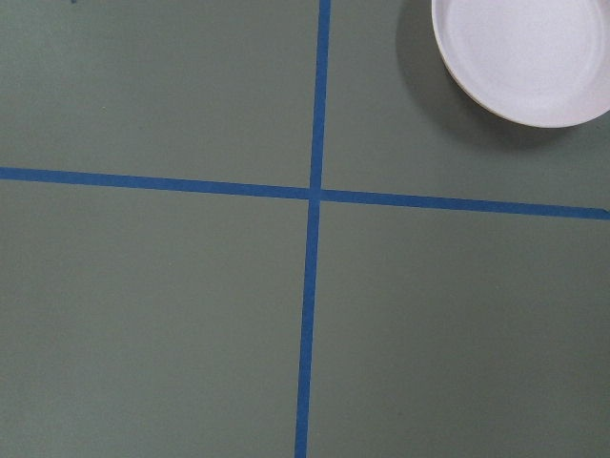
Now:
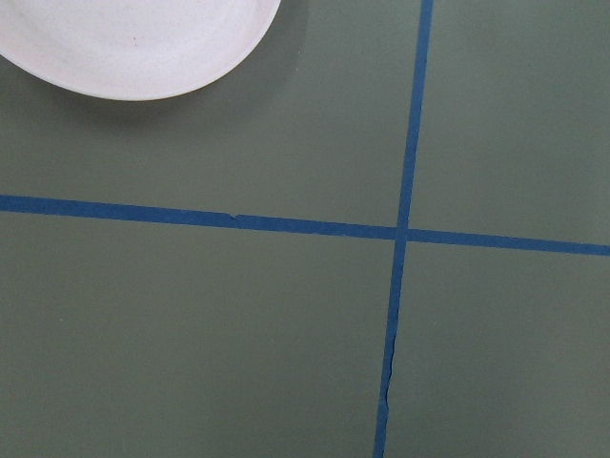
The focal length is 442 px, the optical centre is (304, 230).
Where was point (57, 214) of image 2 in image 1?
[493, 211]
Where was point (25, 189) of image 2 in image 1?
[474, 194]
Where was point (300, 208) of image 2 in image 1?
out of view
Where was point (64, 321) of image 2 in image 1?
[498, 288]
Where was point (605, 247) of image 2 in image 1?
out of view
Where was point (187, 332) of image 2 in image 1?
[580, 301]
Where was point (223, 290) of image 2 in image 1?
[605, 269]
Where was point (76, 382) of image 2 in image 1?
[506, 335]
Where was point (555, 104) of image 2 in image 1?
out of view
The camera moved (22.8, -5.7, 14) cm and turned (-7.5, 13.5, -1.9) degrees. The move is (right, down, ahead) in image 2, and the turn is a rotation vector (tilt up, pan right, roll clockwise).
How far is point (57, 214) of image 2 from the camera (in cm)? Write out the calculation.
Match in image 1: (493, 211)
Lens distortion: small
Without the rotation = (493, 211) rotated by (7.5, -13.5, 1.9) degrees = (382, 160)
Disparity in x = 382 - 57 = 325 px
Pixels from centre = 382 - 304 = 78 px
Depth = (focal length · move right - pixels from centre · move ahead) / disparity = (442 · 22.8 - 78 · 14) / 325 = (10077.6 - 1092) / 325 = 8985.6 / 325 = 27.6 cm
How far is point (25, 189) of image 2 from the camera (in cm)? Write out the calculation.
Match in image 1: (474, 194)
Lens distortion: small
Without the rotation = (474, 194) rotated by (7.5, -13.5, 1.9) degrees = (366, 142)
Disparity in x = 366 - 25 = 341 px
Pixels from centre = 366 - 304 = 62 px
Depth = (focal length · move right - pixels from centre · move ahead) / disparity = (442 · 22.8 - 62 · 14) / 341 = (10077.6 - 868) / 341 = 9209.6 / 341 = 27.0 cm
